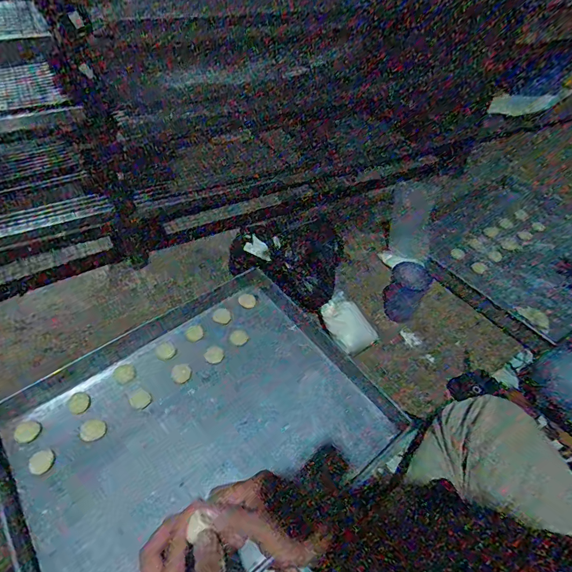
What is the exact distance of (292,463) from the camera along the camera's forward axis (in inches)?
23.67

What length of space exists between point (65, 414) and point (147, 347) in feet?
0.524

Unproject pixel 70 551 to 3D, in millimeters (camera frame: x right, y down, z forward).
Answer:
(-278, 343, 512)

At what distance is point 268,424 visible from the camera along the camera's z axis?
644 mm

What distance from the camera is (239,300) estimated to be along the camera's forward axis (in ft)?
2.562

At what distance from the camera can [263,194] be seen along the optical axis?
76.3 cm

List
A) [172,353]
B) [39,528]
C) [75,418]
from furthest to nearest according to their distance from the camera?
[172,353]
[75,418]
[39,528]

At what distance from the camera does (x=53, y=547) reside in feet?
1.673

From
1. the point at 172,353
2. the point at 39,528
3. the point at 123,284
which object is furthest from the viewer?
the point at 123,284

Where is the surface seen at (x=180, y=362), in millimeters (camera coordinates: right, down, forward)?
(-187, 135, 698)

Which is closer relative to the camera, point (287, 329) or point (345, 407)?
point (345, 407)

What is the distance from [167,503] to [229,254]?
466mm

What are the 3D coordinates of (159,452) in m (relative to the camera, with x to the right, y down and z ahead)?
(-0.196, 0.258, 0.613)

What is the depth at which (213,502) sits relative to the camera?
1.907 ft

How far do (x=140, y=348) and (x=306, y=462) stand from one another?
34.4 centimetres

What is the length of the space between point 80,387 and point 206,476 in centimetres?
25.7

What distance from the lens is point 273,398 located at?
26.32 inches

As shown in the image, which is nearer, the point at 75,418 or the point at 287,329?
the point at 75,418

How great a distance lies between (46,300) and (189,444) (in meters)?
0.410

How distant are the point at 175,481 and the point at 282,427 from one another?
0.177 meters

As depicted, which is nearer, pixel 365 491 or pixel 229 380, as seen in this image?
pixel 365 491

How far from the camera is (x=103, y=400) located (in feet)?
2.119

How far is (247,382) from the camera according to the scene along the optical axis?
0.690 m
